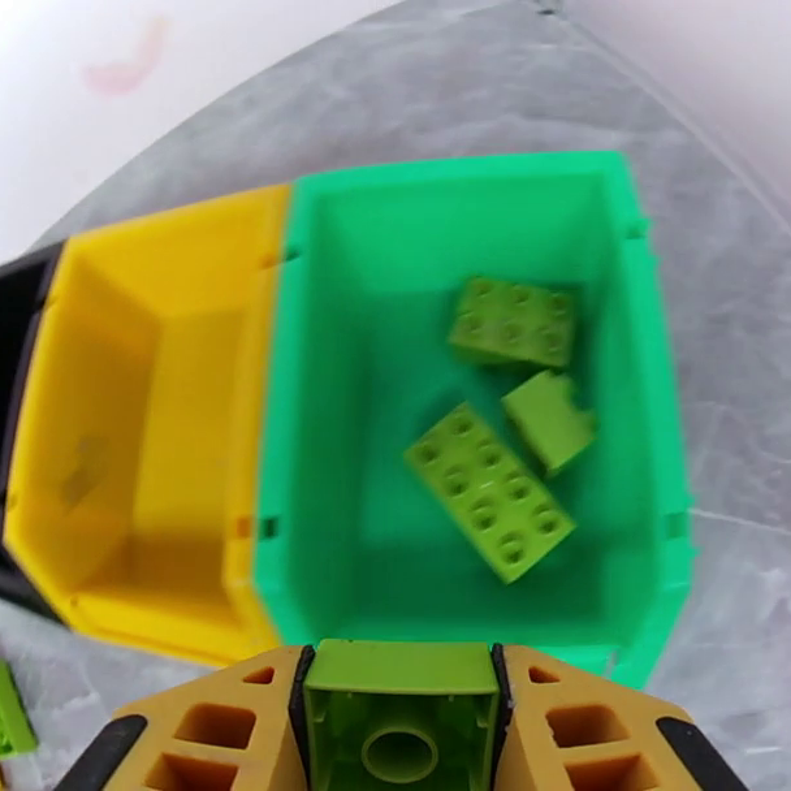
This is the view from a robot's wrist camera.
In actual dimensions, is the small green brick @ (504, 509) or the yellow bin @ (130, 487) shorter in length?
the small green brick
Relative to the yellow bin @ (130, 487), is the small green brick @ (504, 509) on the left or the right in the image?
right
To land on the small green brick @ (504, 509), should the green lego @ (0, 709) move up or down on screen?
up
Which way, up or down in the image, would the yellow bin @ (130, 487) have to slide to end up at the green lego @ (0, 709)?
down
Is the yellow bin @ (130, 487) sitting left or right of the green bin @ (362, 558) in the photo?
left
